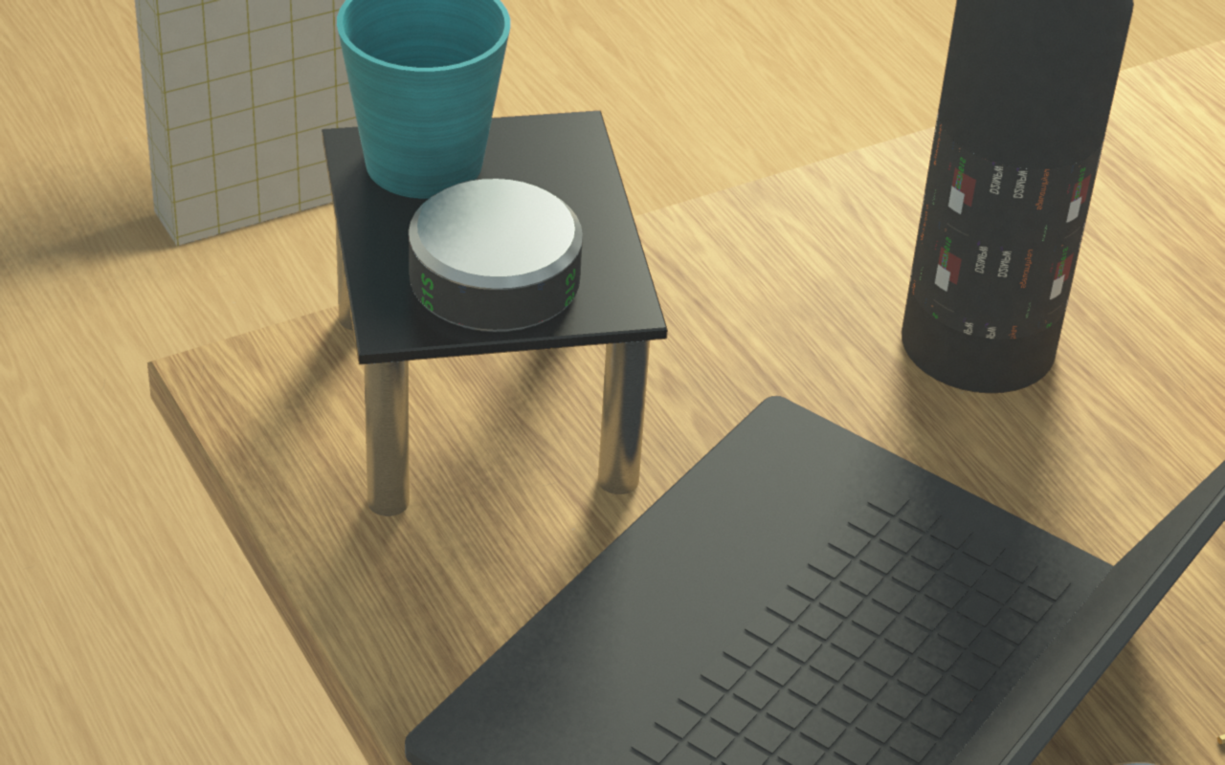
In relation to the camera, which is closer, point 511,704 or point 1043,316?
point 511,704

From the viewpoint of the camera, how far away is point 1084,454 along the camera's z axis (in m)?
1.337

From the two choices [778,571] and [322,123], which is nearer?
[778,571]

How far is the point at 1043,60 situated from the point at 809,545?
26.9cm

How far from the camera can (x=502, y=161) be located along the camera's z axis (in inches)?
51.53

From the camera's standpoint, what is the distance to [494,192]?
1.231 m

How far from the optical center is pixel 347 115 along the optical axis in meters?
2.659

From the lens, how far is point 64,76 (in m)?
2.882

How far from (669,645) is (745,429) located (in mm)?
162

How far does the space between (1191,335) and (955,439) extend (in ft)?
0.569

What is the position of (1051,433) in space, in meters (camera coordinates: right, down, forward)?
(0.239, 0.028, 1.348)

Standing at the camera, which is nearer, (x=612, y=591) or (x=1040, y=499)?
(x=612, y=591)

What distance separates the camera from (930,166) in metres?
1.318

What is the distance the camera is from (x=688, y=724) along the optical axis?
1.165 meters

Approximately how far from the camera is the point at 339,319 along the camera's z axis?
138.7 cm

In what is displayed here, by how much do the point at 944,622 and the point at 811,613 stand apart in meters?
0.066

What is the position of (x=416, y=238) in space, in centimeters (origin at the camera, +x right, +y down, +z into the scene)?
(-9.5, -7.0, 120.3)

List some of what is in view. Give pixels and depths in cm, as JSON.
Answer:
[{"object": "laptop", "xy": [813, 621], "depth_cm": 121.8}]
